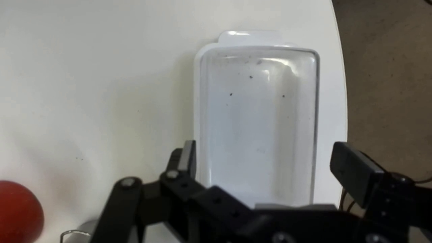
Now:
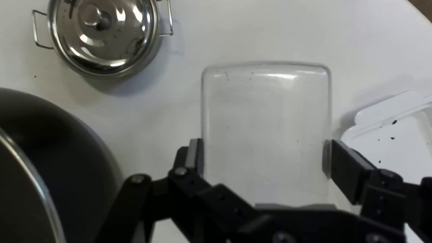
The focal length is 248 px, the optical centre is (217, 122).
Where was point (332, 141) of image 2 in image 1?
on the gripper
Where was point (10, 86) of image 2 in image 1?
out of view
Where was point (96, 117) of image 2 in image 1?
out of view
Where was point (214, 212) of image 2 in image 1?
on the gripper
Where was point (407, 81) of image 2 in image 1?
[289, 33]
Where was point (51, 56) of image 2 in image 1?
out of view
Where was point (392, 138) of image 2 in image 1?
[251, 78]
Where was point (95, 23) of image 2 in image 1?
out of view
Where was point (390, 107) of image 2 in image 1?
[256, 41]
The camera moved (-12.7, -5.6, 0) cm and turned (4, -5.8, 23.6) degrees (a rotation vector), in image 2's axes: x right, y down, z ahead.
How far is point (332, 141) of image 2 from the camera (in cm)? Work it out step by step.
In image 1: it moves with the camera, so can't triangulate
Depth ~ 15.5 cm
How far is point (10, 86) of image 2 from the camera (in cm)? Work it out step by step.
In image 1: out of view, so can't triangulate
Depth ~ 28.1 cm
